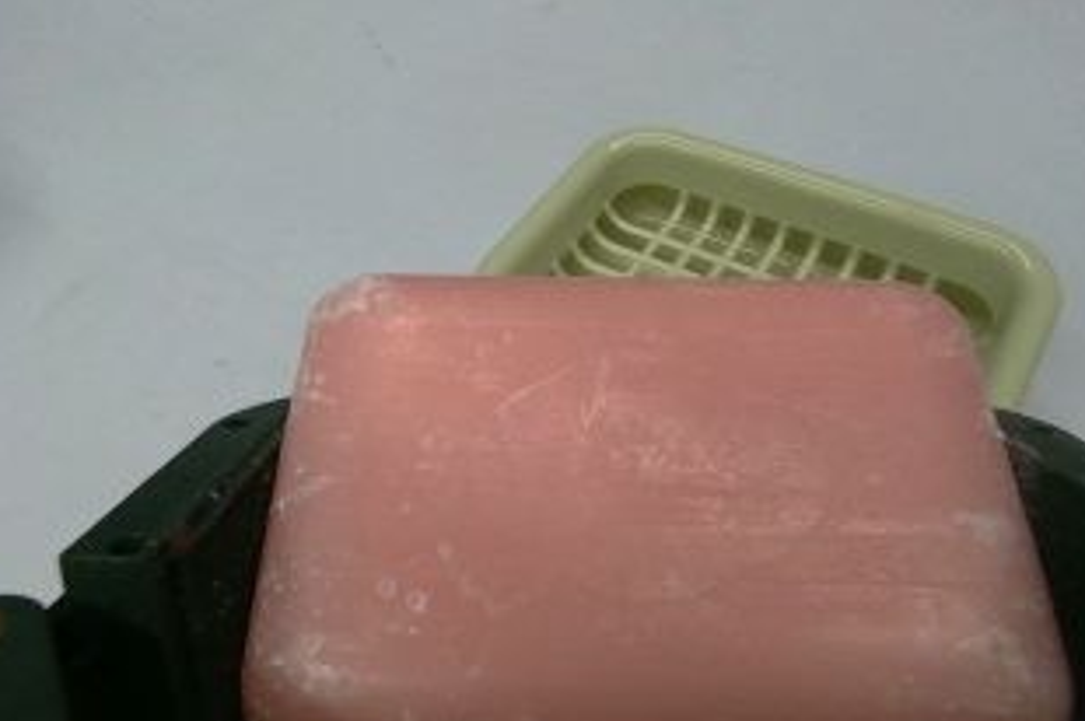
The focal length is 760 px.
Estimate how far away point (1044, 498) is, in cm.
7.6
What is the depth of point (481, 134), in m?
0.27
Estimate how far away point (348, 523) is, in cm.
6.9
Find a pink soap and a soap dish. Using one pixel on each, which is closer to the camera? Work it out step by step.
Pink soap: pixel (649, 547), depth ≈ 6.7 cm
Soap dish: pixel (670, 204), depth ≈ 21.6 cm
Depths: 6.7 < 21.6
Closer: pink soap
